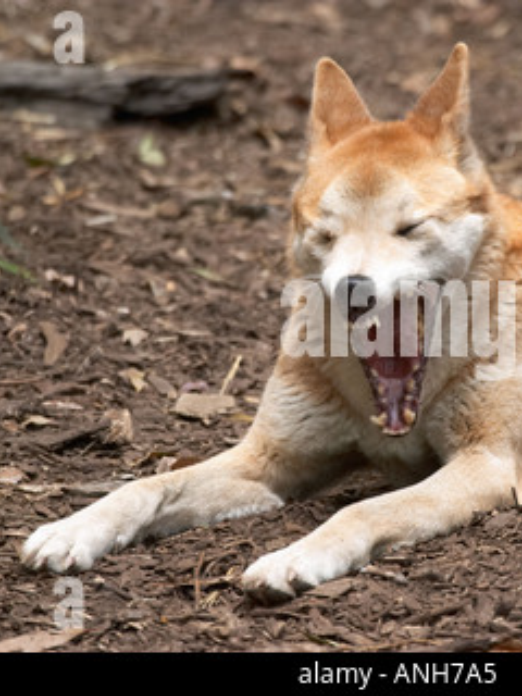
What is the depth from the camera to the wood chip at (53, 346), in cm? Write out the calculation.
Edge pixels: (47, 321), (52, 366)
Real size parallel to the image plane ~ 21.1 cm
Apparent size = sqrt((52 - 47)**2 + (366 - 321)**2) = 45 px
Focal length ~ 1320 px
Distance = focal length * real size / apparent size = 1320 * 21.1 / 45 = 618.9 cm
